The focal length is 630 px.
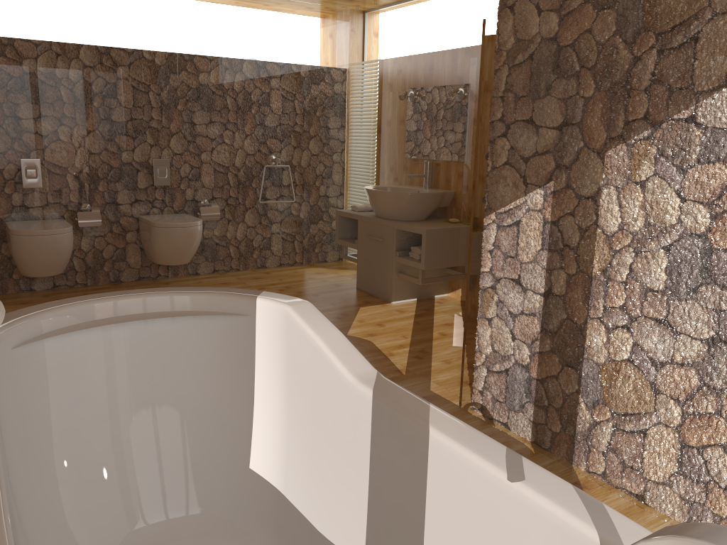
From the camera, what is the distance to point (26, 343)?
1.51m

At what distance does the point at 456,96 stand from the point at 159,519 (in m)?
3.47

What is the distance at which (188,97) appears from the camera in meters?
4.79

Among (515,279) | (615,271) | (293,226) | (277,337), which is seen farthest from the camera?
(293,226)

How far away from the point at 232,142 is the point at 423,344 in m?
2.50

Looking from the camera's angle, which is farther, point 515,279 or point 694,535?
point 515,279

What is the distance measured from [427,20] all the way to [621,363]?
3.56 metres

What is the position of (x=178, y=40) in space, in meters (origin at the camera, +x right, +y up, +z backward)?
(-1.37, 1.72, -4.67)

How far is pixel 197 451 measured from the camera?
182 cm

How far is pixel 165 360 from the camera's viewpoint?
1.81 meters

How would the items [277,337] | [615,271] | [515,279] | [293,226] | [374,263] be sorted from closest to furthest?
[277,337] → [615,271] → [515,279] → [374,263] → [293,226]

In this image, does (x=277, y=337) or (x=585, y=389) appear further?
(x=585, y=389)

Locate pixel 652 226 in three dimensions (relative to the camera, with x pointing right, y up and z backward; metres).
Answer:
(0.87, 0.14, -1.89)

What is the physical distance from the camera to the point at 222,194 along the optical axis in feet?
16.7

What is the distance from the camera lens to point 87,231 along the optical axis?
445cm

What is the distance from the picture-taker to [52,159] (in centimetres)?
437

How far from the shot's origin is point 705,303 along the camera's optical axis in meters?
1.78

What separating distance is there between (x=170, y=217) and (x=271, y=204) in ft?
3.06

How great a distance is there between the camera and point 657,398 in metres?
1.94

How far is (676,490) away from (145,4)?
14.6 feet

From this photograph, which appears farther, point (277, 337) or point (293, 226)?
point (293, 226)

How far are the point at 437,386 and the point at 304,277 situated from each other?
7.87 feet

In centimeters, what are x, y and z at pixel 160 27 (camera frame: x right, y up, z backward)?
(-148, 179, -459)
